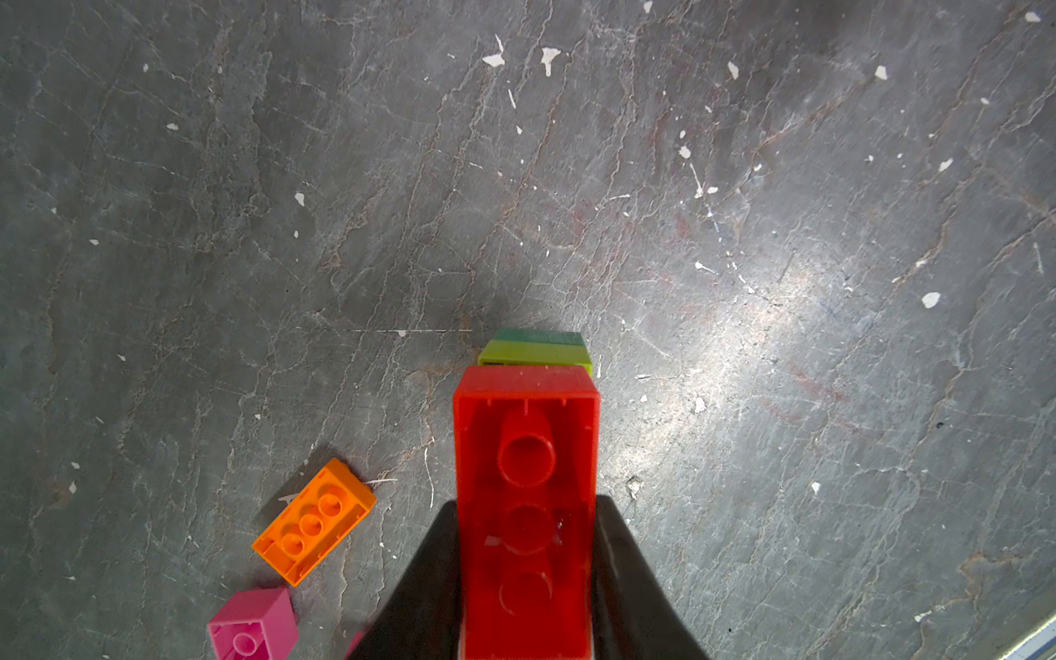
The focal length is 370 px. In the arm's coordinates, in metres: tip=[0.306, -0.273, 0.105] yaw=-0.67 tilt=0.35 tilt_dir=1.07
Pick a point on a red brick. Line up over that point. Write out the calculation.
Red brick: pixel (526, 458)
Spot straight below the gripper: (527, 525)
Gap right in the picture ≈ 0.001 m
Gap up in the picture ≈ 0.025 m
Picture right, in the arm's axes = (cos(yaw), sin(yaw)) = (cos(-0.67), sin(-0.67)) = (0.784, -0.621)
Picture up, in the arm's axes = (-sin(yaw), cos(yaw)) = (0.621, 0.784)
Move = gap right × picture right + gap up × picture up = 0.001 × (0.784, -0.621) + 0.025 × (0.621, 0.784) = (0.016, 0.019) m
Target = tip + move = (0.306, -0.273) + (0.016, 0.019) = (0.322, -0.254) m
Length of the move = √(0.016² + 0.019²) = 0.025 m
Lined up to begin with (within 0.02 m)? 0.025 ≥ 0.02, so no
